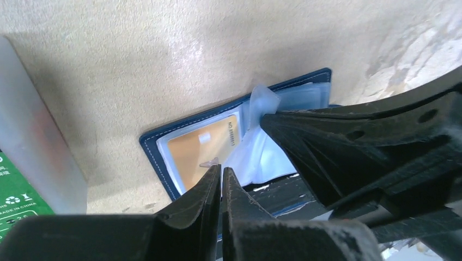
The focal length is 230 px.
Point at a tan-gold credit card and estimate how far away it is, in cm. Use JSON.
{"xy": [209, 143], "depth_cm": 17.9}
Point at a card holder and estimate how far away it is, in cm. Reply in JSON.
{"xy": [320, 76], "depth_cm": 19.0}
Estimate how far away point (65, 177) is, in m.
0.128
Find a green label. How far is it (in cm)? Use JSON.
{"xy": [23, 204], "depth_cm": 10.9}
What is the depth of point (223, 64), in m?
0.155
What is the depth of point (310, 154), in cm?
15.6
